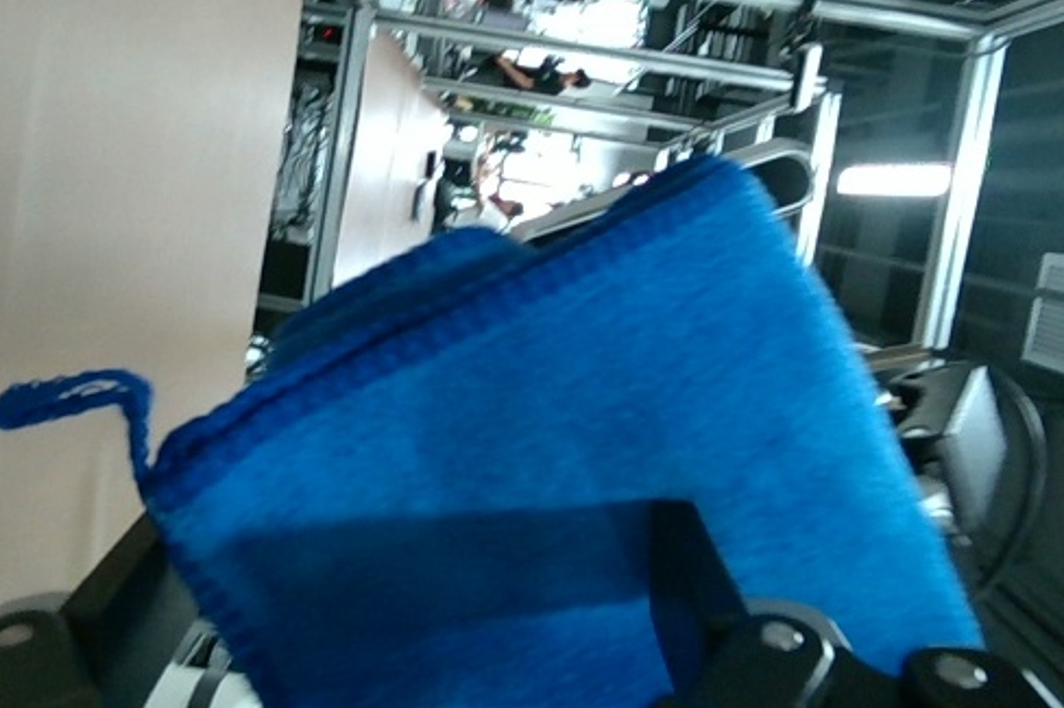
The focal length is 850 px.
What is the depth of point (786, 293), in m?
0.147
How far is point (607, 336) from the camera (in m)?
0.143
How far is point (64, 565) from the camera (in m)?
0.936
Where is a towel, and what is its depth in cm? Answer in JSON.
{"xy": [406, 523], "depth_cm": 14.2}
